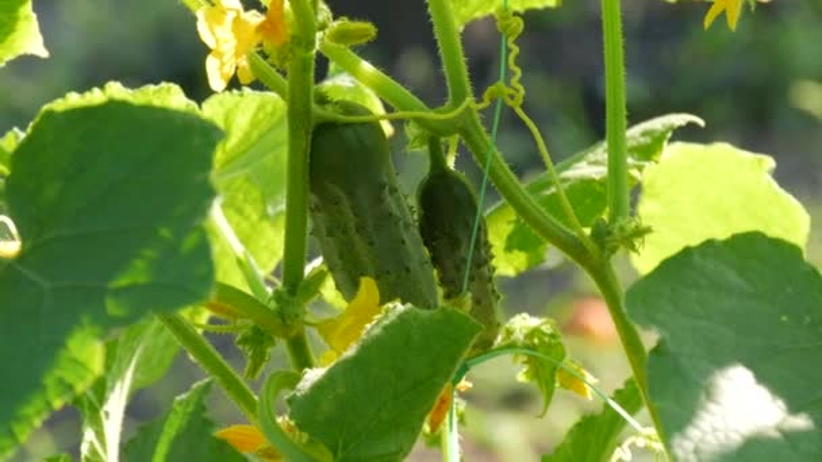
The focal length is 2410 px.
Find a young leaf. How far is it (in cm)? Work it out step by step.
Pixel: (577, 192)
Endpoints: (494, 254), (686, 114)
Span in the image = sqrt((686 - 494)^2 + (254 - 114)^2) = 238 px
Actual span ≈ 11.3 cm
Distance from the camera = focal length * actual span / span in the image = 2410 * 11.3 / 238 = 114.4 cm
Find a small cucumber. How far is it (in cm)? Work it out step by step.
Pixel: (364, 212)
Endpoints: (337, 101), (404, 301)
Span in the image = sqrt((404 - 337)^2 + (301 - 101)^2) = 211 px
Actual span ≈ 8.8 cm
Distance from the camera = focal length * actual span / span in the image = 2410 * 8.8 / 211 = 100.5 cm
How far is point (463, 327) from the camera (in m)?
0.906
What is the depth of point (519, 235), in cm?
114.5
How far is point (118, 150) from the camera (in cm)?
85.4
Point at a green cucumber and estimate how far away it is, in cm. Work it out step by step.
Pixel: (456, 242)
Endpoints: (431, 145), (488, 347)
Span in the image = sqrt((488 - 431)^2 + (347 - 145)^2) = 210 px
Actual span ≈ 9.1 cm
Distance from the camera = focal length * actual span / span in the image = 2410 * 9.1 / 210 = 104.4 cm
